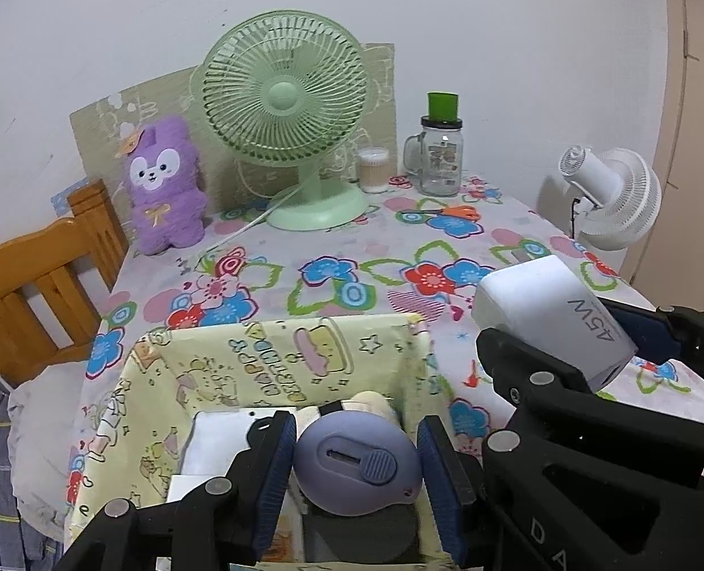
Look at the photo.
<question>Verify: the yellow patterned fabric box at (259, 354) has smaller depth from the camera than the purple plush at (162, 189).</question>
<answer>Yes</answer>
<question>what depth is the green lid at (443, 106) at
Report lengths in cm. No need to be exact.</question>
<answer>51 centimetres</answer>
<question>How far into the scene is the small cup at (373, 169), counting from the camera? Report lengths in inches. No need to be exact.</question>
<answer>24 inches</answer>
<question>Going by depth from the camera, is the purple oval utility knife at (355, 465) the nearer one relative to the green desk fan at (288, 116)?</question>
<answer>Yes</answer>
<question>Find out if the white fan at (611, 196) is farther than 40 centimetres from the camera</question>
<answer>Yes</answer>
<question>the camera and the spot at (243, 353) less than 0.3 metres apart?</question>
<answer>Yes</answer>
